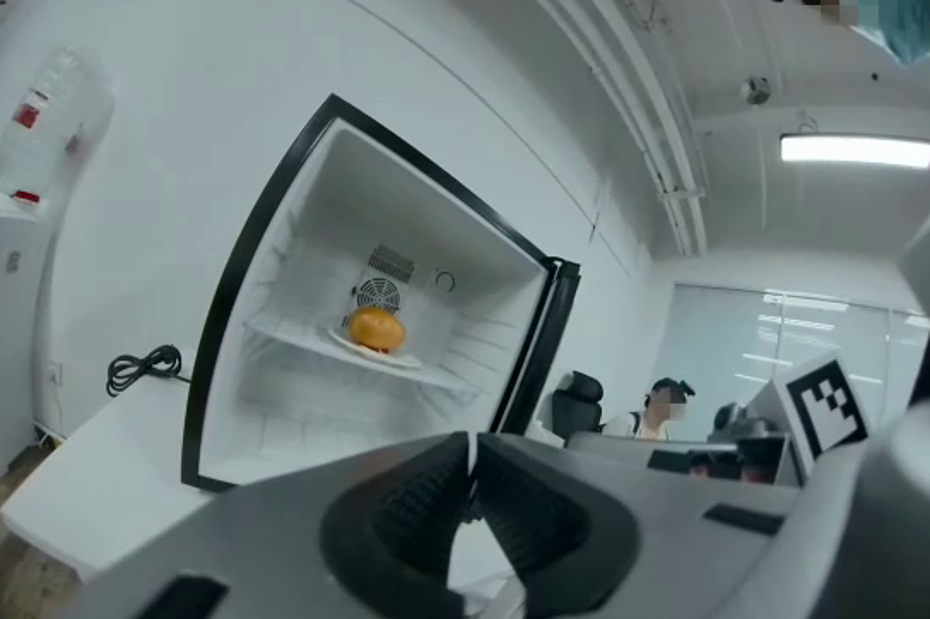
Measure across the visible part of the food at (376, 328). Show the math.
Actual size ~ 8.5 cm
Edge pixels: (351, 319), (404, 339)
Apparent size = sqrt((404 - 351)**2 + (339 - 319)**2) = 57 px
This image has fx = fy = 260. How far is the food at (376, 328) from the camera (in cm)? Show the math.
Depth = focal length * actual size / apparent size = 260 * 8.5 / 57 = 38.8 cm
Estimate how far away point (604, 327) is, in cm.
189.5
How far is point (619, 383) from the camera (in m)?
2.206
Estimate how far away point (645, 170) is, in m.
2.200
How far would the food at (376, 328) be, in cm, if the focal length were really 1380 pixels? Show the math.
Depth = focal length * actual size / apparent size = 1380 * 8.5 / 57 = 205.8 cm
